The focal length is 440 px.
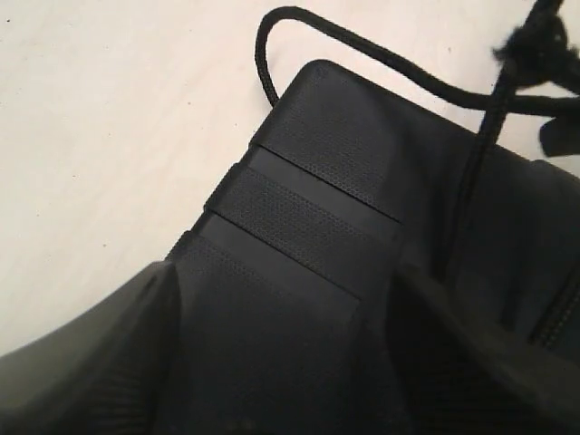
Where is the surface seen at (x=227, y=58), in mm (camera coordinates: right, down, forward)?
(-41, -92, 297)

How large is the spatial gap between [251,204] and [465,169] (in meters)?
0.096

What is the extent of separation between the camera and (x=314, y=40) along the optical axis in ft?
0.990

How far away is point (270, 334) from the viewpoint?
0.176 m

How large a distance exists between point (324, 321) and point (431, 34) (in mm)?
218

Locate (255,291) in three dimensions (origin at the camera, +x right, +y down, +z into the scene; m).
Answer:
(-0.014, 0.038, 0.181)

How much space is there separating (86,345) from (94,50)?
0.278 m

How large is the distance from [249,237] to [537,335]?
0.120m

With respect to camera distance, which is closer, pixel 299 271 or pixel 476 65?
pixel 299 271

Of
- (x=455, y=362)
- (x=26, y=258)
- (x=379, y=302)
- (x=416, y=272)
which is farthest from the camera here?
(x=26, y=258)

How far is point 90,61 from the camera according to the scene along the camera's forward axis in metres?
0.299

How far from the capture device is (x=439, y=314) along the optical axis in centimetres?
8.9

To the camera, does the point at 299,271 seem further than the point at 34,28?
No

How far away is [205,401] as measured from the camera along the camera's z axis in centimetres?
16.8

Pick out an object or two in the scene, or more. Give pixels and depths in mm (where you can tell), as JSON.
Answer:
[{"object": "cord", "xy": [363, 51]}, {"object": "ribbed lid", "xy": [309, 199], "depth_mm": 194}]

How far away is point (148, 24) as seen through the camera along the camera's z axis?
308mm

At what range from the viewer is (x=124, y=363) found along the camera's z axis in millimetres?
81

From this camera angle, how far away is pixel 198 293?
0.180 m
